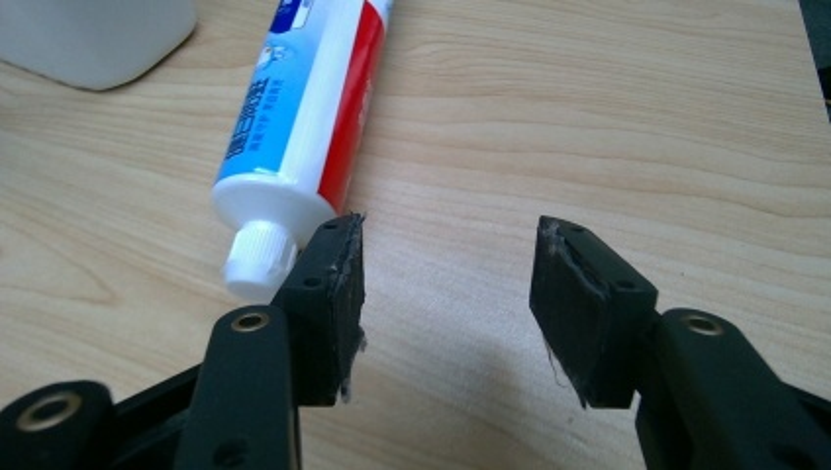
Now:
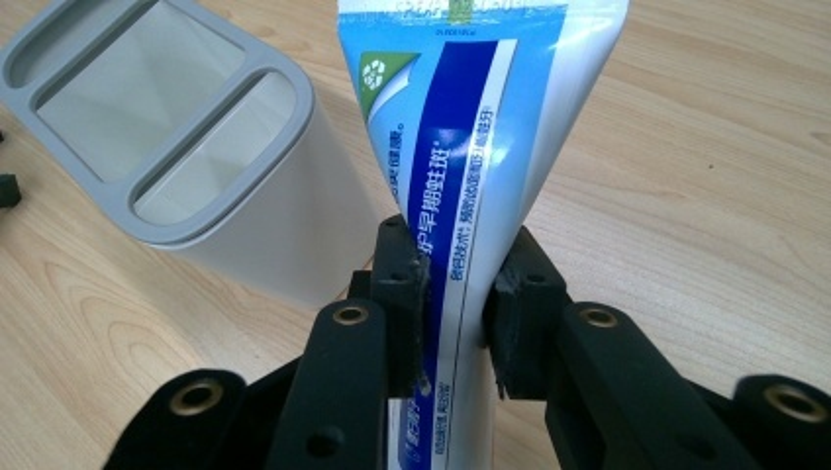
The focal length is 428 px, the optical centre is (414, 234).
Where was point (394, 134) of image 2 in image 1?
moved
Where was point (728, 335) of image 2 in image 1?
[545, 48]
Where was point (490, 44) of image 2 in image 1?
out of view
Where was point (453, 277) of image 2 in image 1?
moved
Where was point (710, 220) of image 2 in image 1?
out of view
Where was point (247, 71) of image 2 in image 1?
out of view
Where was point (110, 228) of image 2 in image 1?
out of view
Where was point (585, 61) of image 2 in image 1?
moved
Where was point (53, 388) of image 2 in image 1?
out of view
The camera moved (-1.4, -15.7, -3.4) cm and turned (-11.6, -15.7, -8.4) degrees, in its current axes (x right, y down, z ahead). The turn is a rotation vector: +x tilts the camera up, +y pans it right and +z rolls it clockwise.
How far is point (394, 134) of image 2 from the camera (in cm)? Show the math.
In image 1: it moved, so can't triangulate
Depth ≈ 7.6 cm
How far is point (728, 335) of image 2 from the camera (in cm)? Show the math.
In image 1: (545, 48)
Lens distortion: small
With the camera's turn undone = (545, 48) rotated by (11.6, 15.7, 8.4) degrees = (761, -70)
Shift in y = -70 − 335 = -405 px
Pixels from centre = -70 − 234 = -304 px
Depth = (focal length × move down − pixels from centre × move ahead) / shift = (428 × (-15.7) − (-304) × (-3.4)) / (-405) = (-6719.6 − 1033.6) / (-405) = -7753.2 / (-405) = 19.1 cm
